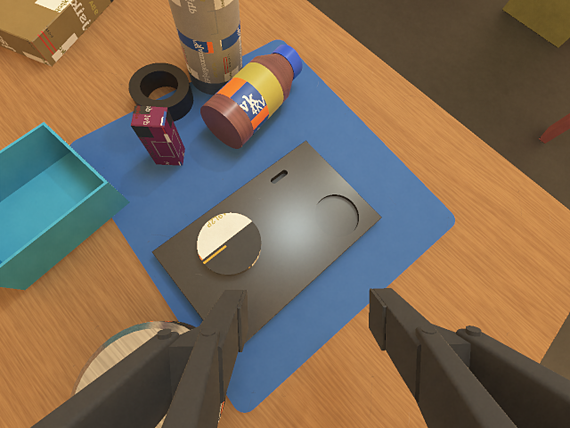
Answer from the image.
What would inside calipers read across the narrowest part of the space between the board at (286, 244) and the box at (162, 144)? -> 5 cm
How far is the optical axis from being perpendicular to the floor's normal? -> 70 degrees
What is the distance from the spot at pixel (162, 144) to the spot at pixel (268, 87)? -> 10 cm
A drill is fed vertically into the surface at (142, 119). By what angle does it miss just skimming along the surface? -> 89 degrees
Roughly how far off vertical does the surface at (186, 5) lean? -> 0 degrees
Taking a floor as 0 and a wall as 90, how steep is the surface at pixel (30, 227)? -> 0 degrees
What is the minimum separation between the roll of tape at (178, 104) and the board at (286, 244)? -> 9 cm
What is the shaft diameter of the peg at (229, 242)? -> 5 cm
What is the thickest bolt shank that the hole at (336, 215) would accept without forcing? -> 4 cm
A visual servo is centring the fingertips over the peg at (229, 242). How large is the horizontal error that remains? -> 7 cm
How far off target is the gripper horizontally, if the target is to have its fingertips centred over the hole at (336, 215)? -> 8 cm
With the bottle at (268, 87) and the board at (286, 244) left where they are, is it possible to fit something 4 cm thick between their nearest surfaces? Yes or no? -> no
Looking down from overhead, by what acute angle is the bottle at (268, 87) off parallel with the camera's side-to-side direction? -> 54 degrees
